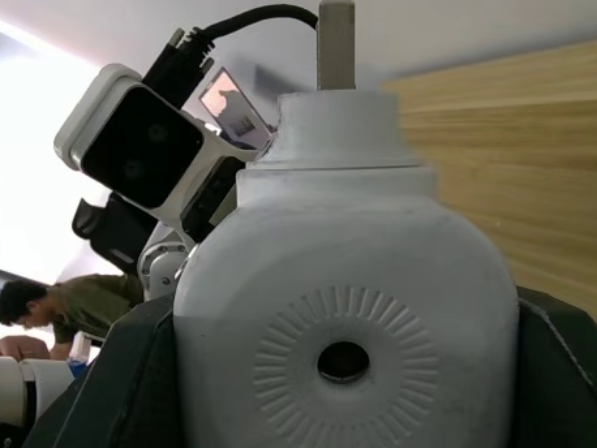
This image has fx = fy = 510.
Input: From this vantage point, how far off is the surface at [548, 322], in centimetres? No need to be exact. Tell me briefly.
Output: In camera coordinates, the surface at [548, 322] has a depth of 7 centimetres.
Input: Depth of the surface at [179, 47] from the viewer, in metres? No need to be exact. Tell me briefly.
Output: The camera is separated from the surface at [179, 47] by 0.22 metres.
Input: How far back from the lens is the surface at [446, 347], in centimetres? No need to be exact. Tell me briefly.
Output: The camera sees the surface at [446, 347] at a depth of 8 centimetres.
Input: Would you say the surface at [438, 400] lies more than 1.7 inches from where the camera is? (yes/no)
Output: Yes
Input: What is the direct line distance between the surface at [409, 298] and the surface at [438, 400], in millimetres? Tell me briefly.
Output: From the surface at [409, 298] to the surface at [438, 400] it is 17 millimetres.
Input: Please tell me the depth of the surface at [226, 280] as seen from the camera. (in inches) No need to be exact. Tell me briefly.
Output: The depth of the surface at [226, 280] is 3 inches.
